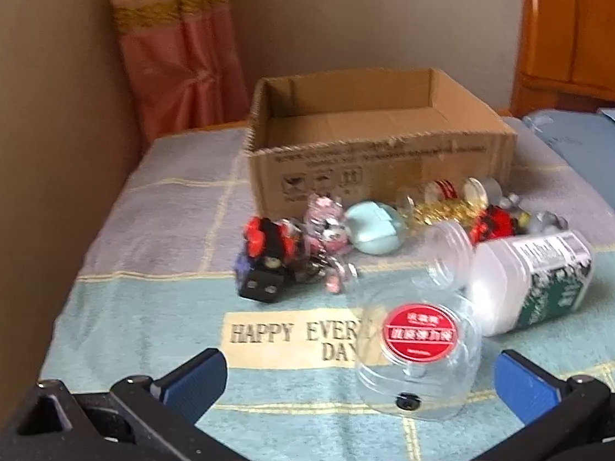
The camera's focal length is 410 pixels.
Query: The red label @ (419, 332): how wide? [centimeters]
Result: 4.4
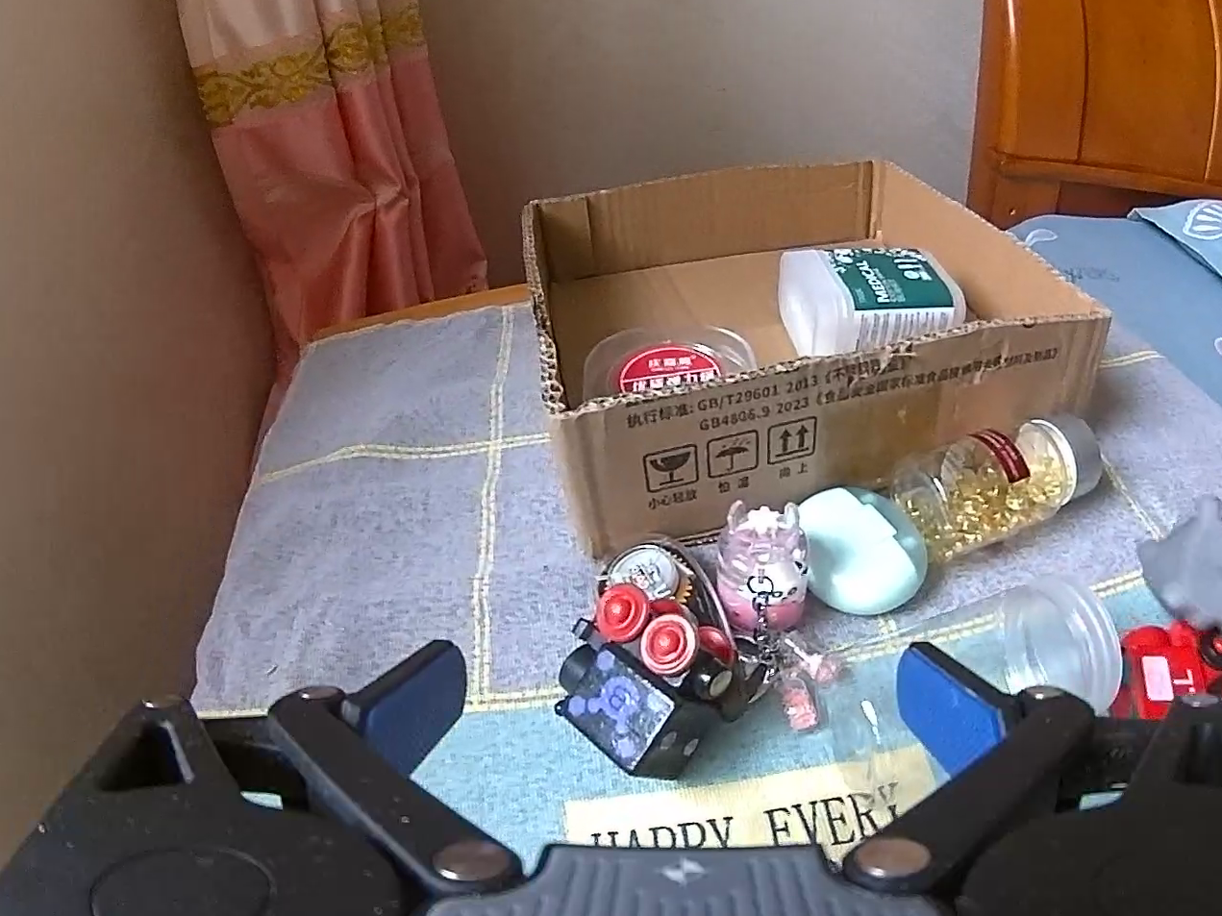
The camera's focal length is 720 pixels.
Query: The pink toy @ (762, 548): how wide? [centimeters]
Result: 3.0
